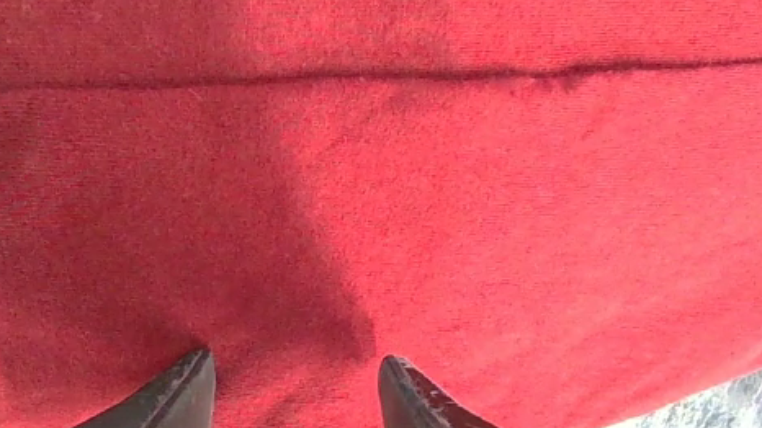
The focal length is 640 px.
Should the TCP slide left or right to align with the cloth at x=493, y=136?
Right

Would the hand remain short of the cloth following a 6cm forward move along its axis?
Nope

